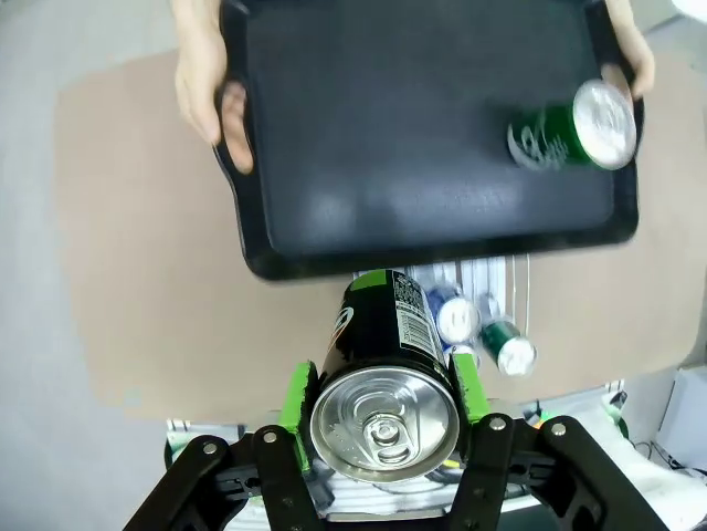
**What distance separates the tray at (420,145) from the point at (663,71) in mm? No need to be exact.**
Roughly 572 mm in a straight line.

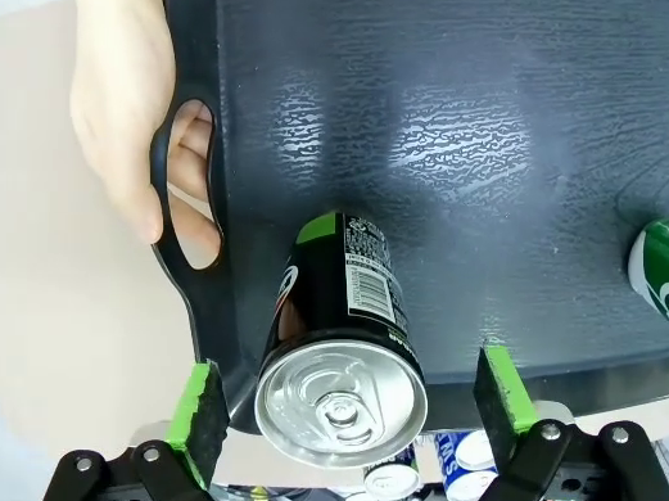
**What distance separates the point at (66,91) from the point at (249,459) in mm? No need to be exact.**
Roughly 478 mm in a straight line.

